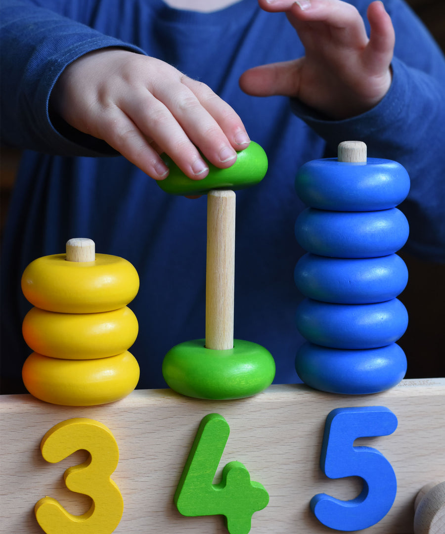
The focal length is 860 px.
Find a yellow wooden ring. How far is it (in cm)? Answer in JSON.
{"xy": [80, 379], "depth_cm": 30.8}
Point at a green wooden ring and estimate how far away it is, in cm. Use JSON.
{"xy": [217, 176], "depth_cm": 31.1}
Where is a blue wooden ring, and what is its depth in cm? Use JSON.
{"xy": [352, 185], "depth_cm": 31.7}
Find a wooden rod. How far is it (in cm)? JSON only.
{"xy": [220, 270], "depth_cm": 32.6}
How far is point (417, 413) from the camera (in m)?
0.34
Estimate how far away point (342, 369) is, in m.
0.33
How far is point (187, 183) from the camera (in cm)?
31.2
